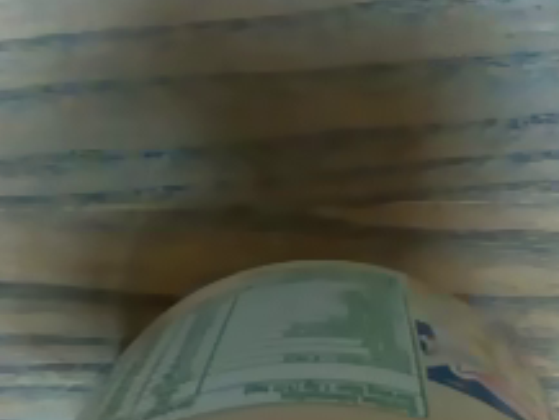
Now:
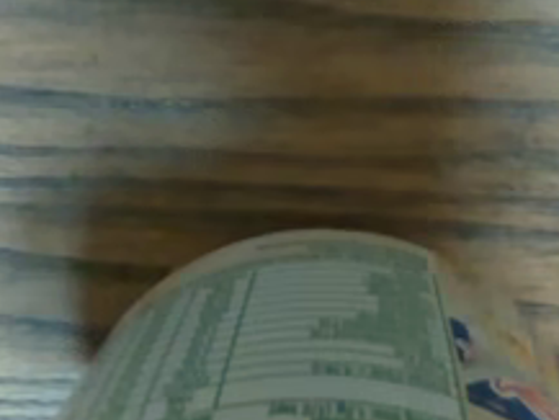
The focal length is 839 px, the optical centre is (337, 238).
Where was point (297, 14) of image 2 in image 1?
[317, 225]
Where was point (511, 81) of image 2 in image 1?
[503, 279]
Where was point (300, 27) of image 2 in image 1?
[319, 236]
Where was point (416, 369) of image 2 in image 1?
moved
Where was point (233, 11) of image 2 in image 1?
[261, 223]
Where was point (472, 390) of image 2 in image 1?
on the gripper
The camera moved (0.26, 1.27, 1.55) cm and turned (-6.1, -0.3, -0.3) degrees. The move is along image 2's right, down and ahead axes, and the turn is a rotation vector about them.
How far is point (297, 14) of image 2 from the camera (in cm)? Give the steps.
Match in image 1: (317, 225)
Lens distortion: small
Without the rotation = (317, 225) rotated by (6.1, 0.3, 0.3) degrees = (322, 135)
Shift in y = 135 - 14 = 121 px
Pixels from centre = 135 - 238 = -103 px
Depth = (focal length * move down - pixels from centre * move ahead) / shift = (839 * 1.27 - (-103) * 1.55) / 121 = (1065.53 - (-159.65)) / 121 = 1225.18 / 121 = 10.1 cm
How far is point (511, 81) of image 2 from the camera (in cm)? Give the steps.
Match in image 1: (503, 279)
Lens distortion: small
Without the rotation = (503, 279) rotated by (6.1, 0.3, 0.3) degrees = (508, 190)
Shift in y = 190 - 81 = 109 px
Pixels from centre = 190 - 238 = -48 px
Depth = (focal length * move down - pixels from centre * move ahead) / shift = (839 * 1.27 - (-48) * 1.55) / 109 = (1065.53 - (-74.4)) / 109 = 1139.93 / 109 = 10.5 cm
